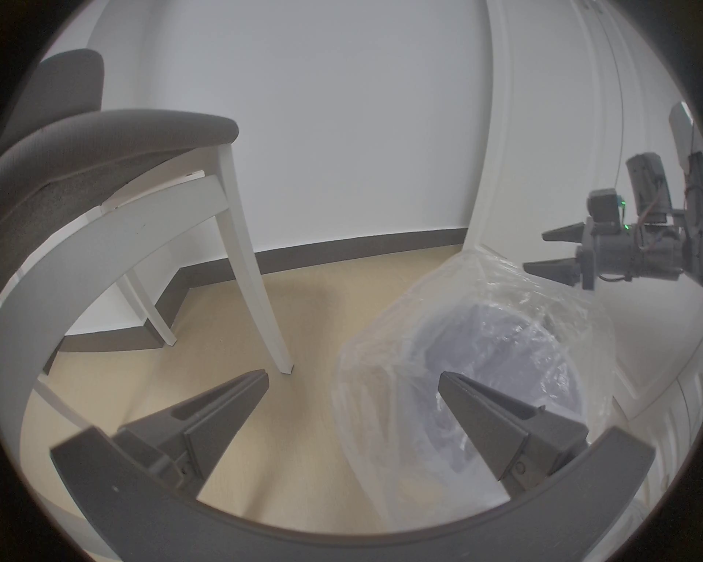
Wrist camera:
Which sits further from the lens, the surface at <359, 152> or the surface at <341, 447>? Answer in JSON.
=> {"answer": "surface at <359, 152>"}
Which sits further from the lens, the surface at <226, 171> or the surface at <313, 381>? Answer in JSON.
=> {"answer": "surface at <313, 381>"}
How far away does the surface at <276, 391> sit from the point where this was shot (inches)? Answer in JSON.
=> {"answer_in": 13.6}
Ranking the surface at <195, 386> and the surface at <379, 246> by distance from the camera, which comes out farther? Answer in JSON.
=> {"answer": "surface at <379, 246>"}
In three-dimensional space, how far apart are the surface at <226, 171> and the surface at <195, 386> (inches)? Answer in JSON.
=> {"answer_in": 17.9}
